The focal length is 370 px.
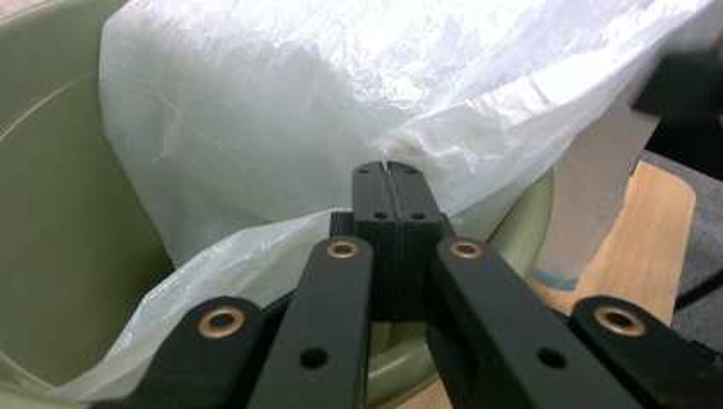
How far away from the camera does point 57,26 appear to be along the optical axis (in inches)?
6.32

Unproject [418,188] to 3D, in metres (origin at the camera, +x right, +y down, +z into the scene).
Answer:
(0.016, -0.004, 0.100)

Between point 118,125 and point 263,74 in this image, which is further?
point 118,125

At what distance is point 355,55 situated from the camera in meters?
0.148

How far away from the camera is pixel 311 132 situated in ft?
0.512

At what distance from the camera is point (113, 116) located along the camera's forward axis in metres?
0.187

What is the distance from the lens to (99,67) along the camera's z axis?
182 mm

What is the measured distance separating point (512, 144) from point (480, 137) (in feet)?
0.039

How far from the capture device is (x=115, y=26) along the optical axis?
0.574ft

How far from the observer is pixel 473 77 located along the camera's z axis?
0.436 feet

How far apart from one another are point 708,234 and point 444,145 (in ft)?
4.786

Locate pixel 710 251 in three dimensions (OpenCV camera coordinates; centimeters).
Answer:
(103.9, 14.2, 108.6)

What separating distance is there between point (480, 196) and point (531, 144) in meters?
0.024

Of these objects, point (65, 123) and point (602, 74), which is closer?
point (602, 74)

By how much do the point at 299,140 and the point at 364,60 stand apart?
43mm

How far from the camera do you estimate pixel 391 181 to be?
105mm

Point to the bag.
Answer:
(341, 109)

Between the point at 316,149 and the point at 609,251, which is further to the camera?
the point at 609,251
